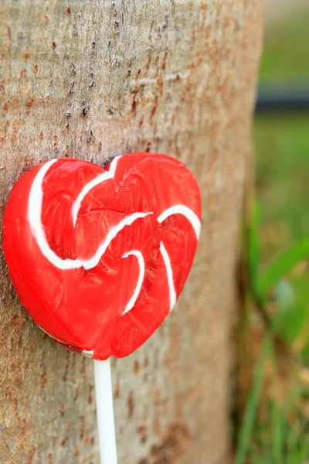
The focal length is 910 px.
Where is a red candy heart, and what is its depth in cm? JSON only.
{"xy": [102, 247], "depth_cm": 27.1}
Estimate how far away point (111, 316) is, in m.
0.28
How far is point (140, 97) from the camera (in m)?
0.30
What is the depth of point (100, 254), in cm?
27.0
